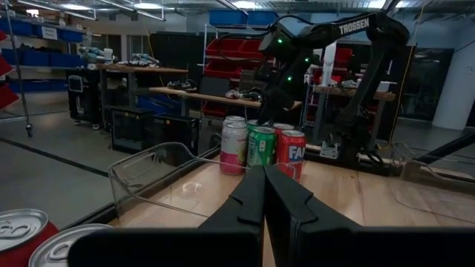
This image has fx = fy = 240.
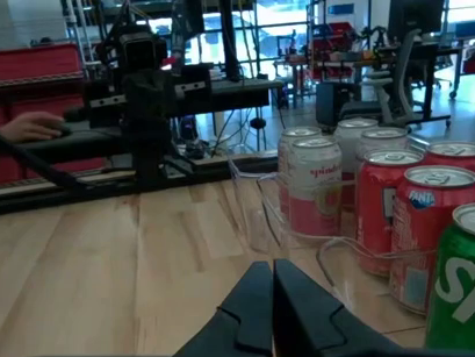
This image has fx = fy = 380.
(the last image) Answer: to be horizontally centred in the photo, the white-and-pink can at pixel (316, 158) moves left.
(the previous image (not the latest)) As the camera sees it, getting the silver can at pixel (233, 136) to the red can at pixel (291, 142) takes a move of 5.0 inches to the right, 0.5 inches down and 1.3 inches back.
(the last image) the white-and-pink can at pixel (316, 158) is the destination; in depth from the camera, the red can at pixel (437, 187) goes farther
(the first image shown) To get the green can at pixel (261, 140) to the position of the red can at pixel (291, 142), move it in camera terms 2.5 inches to the right, 0.1 inches down and 0.5 inches back.
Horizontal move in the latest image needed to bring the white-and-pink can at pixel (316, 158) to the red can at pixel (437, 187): right.
